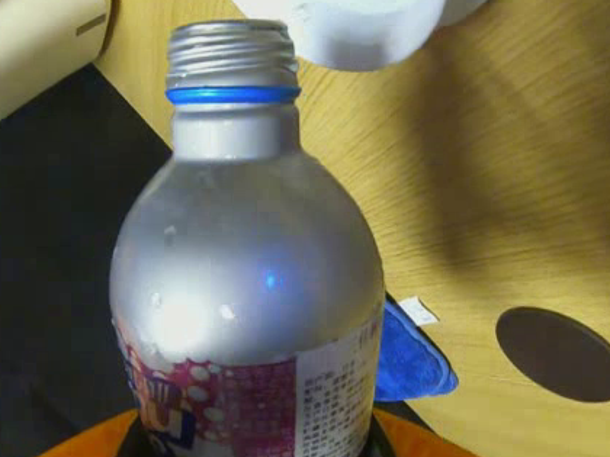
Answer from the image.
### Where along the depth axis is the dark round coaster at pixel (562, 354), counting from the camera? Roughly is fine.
27cm

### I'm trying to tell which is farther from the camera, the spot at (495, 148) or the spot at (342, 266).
The spot at (495, 148)

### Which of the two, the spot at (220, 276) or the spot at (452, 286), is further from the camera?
The spot at (452, 286)

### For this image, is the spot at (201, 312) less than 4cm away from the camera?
No

